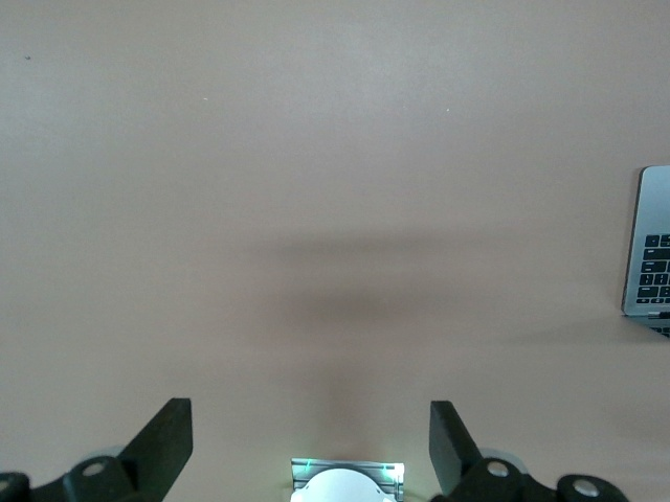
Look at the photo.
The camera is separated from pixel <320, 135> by 554 millimetres.
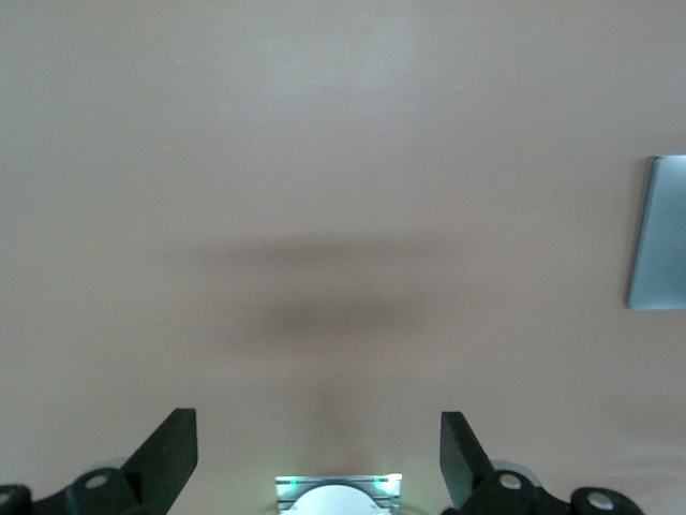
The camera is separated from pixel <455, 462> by 130 millimetres.
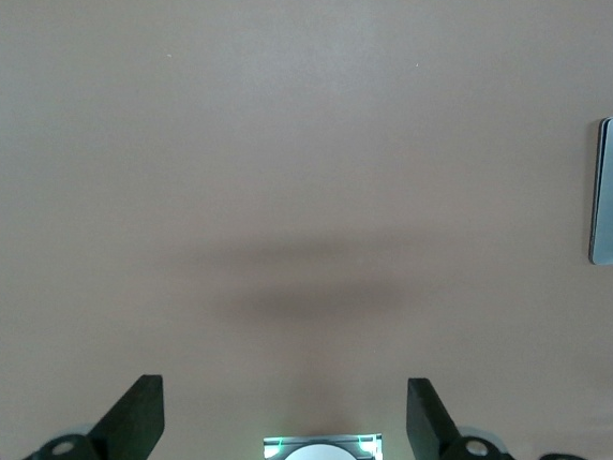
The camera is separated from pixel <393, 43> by 540 millimetres.
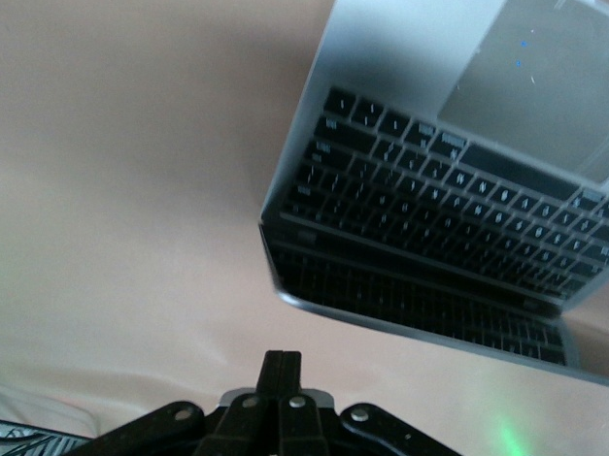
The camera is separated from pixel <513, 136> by 246 millimetres.
